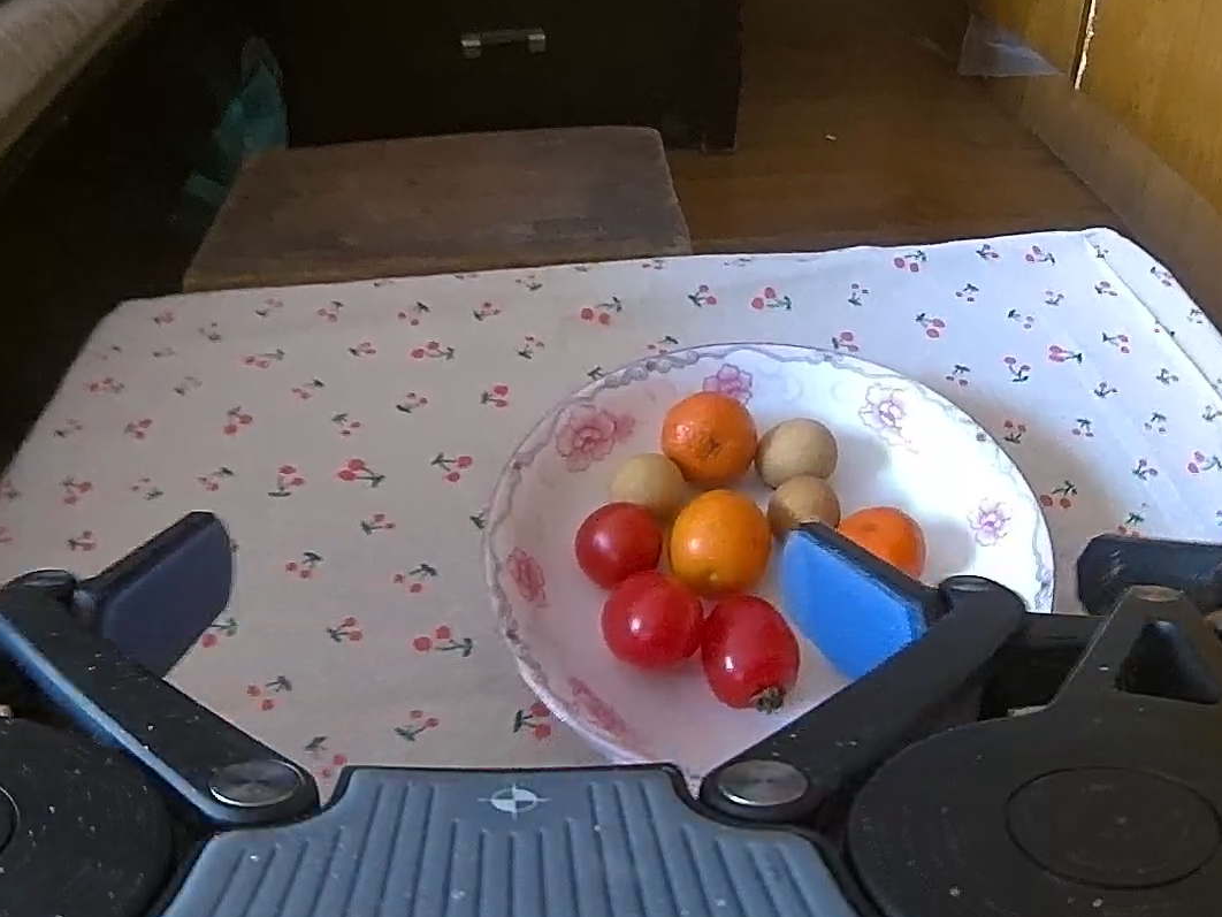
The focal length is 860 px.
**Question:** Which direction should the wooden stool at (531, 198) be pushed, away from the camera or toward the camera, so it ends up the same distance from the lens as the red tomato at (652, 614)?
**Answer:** Toward the camera.

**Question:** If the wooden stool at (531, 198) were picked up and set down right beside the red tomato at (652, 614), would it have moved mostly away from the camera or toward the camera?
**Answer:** Toward the camera.

